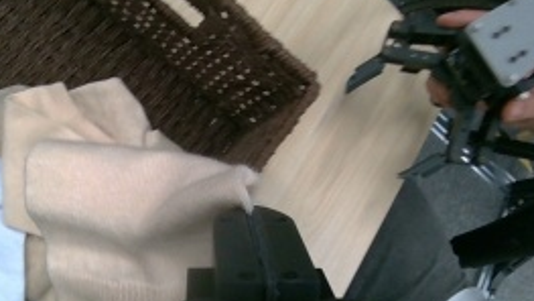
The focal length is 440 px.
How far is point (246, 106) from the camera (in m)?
0.365
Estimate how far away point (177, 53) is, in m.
0.365
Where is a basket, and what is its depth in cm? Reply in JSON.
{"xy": [29, 27], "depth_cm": 35.3}
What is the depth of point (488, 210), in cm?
143.0
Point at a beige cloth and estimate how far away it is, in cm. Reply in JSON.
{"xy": [116, 200], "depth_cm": 14.8}
